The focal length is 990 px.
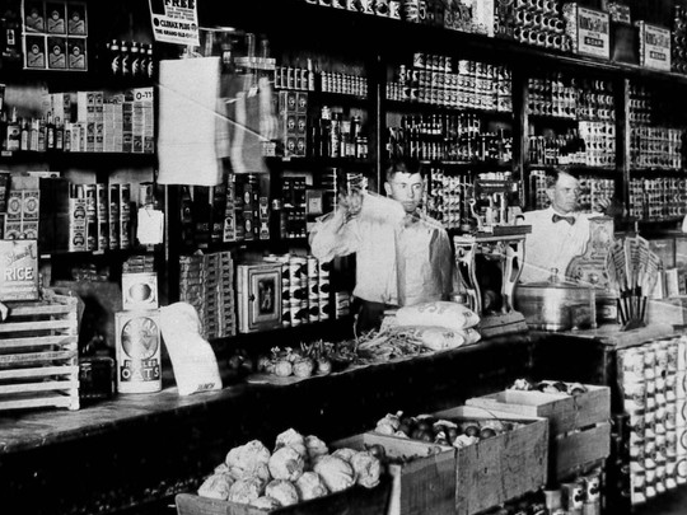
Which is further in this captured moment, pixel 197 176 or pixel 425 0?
pixel 425 0

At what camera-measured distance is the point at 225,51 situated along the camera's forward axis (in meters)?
4.59

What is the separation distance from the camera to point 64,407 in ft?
8.74

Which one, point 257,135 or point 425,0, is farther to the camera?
point 425,0

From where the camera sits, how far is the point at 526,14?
22.5ft

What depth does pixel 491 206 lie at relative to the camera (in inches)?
268

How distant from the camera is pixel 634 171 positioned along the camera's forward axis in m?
8.48

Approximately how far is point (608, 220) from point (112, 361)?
2.87m

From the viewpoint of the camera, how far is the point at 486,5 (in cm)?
650

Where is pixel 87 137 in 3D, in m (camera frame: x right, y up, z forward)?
(-1.16, 0.54, 4.48)

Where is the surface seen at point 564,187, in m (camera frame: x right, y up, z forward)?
(1.26, 0.40, 5.64)

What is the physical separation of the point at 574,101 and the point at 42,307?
5797 millimetres

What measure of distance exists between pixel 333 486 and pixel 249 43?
2.63 m

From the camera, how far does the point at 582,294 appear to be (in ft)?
15.2

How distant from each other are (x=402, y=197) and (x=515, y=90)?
2.87 metres

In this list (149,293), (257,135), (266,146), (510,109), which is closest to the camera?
(149,293)

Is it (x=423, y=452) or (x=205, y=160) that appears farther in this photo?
(x=205, y=160)

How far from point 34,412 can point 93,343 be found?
396 millimetres

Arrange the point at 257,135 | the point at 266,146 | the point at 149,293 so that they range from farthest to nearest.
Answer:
1. the point at 266,146
2. the point at 257,135
3. the point at 149,293

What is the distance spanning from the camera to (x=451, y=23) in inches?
245

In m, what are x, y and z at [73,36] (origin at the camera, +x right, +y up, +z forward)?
(-1.19, 0.98, 4.36)

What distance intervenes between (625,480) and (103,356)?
2591mm

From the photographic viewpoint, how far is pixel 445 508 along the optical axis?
295 cm
